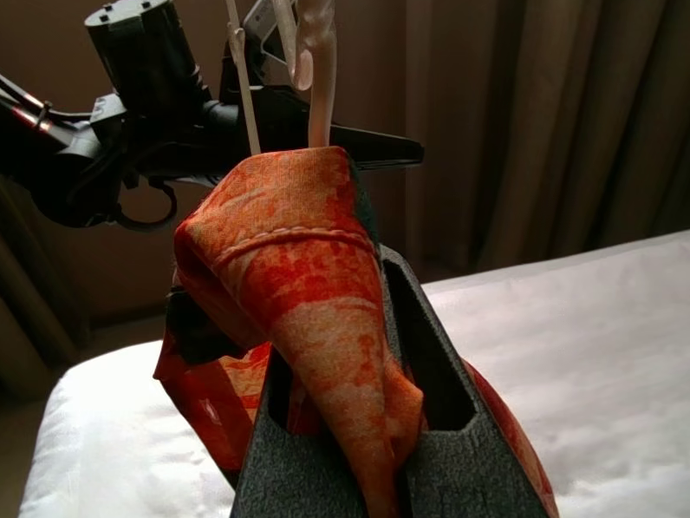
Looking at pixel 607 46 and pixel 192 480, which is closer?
pixel 192 480

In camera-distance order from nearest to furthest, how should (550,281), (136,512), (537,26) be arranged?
(136,512)
(550,281)
(537,26)

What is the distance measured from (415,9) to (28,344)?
1.32 meters

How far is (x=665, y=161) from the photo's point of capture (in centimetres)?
149.2

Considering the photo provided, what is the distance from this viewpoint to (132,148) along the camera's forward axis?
38.9 cm

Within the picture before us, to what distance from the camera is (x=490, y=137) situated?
1670 mm

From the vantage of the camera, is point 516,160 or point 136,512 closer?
point 136,512

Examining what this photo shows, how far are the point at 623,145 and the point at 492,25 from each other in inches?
18.21

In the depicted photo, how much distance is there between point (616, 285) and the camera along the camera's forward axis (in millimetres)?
813

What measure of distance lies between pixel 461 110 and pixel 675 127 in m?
0.53

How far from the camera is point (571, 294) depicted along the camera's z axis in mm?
804

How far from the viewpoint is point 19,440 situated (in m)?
1.39

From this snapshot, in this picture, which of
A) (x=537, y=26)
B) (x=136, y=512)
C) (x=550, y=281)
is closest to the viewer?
(x=136, y=512)

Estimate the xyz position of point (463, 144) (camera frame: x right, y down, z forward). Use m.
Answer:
(0.344, -0.336, 1.683)

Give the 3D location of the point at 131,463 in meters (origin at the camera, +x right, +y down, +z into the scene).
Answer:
(-0.253, 0.242, 0.634)

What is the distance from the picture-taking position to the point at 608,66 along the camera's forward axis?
4.641 feet

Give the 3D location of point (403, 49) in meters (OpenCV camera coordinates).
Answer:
(0.152, -0.555, 1.519)

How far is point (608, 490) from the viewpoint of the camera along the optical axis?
0.59m

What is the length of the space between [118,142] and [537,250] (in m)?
1.45

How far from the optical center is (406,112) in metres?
1.60

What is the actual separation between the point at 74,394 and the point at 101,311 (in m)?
0.98

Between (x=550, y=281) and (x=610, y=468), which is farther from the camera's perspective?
(x=550, y=281)

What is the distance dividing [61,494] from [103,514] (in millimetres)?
76
